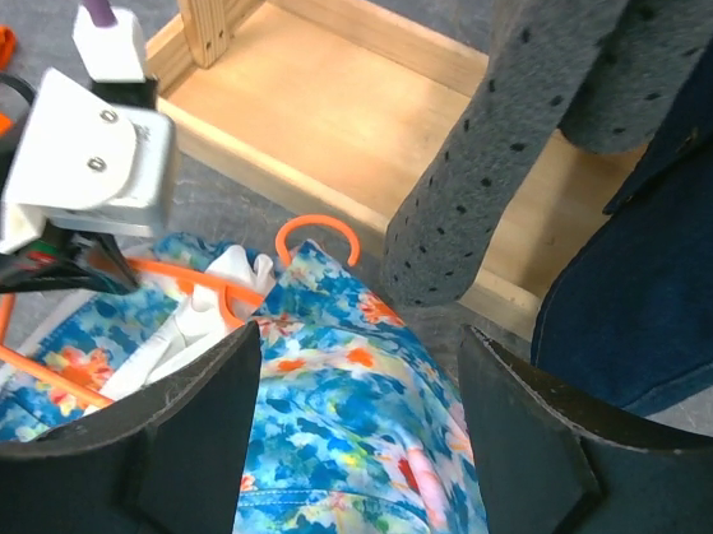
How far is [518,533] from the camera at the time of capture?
0.092 m

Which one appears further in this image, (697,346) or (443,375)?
(443,375)

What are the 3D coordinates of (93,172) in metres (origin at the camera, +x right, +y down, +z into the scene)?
(-0.087, -0.031, 0.165)

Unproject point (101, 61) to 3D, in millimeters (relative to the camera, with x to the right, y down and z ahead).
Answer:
(-88, -71, 173)

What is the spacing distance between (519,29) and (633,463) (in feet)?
0.461

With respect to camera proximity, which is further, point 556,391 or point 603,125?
point 603,125

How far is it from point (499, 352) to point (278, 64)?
507 mm

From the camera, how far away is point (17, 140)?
218 millimetres

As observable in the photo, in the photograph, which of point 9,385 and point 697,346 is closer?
point 697,346

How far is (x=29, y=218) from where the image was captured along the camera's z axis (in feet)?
0.602

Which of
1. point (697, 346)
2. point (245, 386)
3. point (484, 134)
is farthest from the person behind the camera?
point (697, 346)

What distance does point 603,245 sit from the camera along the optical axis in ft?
1.172

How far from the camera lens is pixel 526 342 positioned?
435mm

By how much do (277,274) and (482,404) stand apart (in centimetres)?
24.3

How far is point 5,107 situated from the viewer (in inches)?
20.04

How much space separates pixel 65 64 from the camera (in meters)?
0.538

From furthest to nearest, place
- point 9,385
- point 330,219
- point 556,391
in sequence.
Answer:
point 330,219, point 9,385, point 556,391

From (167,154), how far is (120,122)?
0.70 inches

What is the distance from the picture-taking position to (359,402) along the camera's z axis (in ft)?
0.730

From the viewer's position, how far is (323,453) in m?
0.243

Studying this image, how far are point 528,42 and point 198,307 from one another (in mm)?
245

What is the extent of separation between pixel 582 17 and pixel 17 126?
236mm

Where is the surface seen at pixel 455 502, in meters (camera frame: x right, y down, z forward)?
(0.044, 0.103, 0.216)
